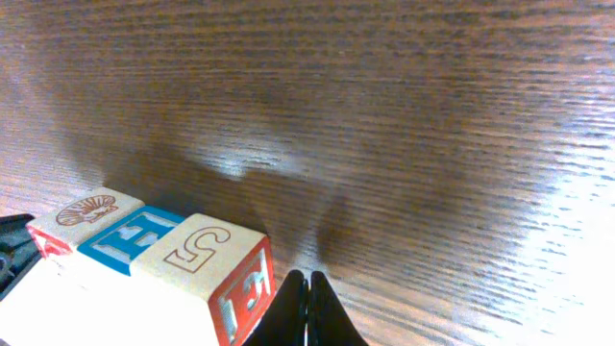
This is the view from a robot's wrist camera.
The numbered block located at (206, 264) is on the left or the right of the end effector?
left
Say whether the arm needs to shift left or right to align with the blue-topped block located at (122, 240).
left
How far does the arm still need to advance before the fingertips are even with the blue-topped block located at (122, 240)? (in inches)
around 0.6 inches
